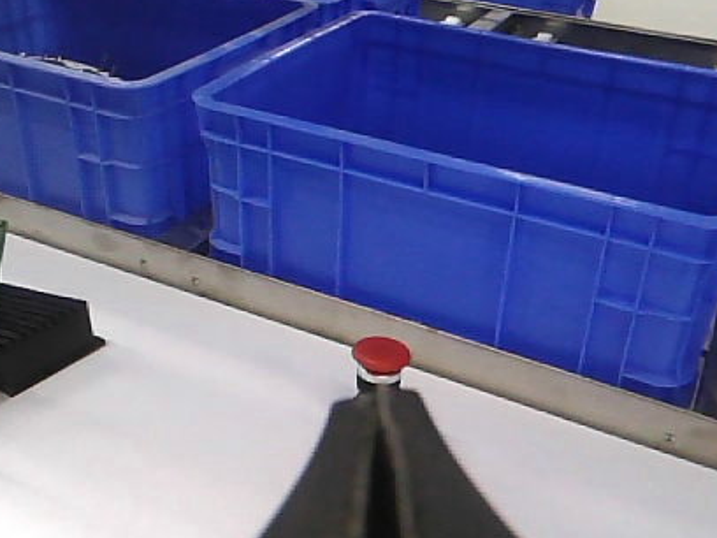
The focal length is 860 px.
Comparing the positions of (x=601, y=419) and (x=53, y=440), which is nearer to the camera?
(x=53, y=440)

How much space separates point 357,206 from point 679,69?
13.19 inches

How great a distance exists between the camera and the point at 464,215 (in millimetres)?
610

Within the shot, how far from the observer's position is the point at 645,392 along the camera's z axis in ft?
2.009

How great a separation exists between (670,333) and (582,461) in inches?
4.11

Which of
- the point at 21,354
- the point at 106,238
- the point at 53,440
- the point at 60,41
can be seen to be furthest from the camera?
the point at 60,41

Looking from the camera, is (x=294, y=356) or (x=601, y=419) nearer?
(x=601, y=419)

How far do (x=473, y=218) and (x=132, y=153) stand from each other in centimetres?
30.9

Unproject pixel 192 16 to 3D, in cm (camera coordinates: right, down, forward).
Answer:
(-19.4, -29.5, 99.8)

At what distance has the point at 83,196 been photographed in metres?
0.785

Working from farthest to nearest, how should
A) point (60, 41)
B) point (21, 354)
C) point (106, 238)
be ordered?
point (60, 41)
point (106, 238)
point (21, 354)

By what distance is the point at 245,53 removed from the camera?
805 mm

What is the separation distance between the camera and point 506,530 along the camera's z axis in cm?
8.2

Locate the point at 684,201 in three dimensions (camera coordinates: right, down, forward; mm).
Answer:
(306, -64, 804)

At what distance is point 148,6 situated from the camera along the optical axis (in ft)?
3.344

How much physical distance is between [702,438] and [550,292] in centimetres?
13.9

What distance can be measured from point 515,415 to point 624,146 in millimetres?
319

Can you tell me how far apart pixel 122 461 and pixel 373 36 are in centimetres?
51.1

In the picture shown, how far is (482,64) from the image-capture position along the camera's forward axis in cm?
84.0

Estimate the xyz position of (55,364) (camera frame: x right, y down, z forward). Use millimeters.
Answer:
(-216, 68, 626)

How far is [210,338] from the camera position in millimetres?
690

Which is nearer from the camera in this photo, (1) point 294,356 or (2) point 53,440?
(2) point 53,440

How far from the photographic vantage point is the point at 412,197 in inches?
24.56
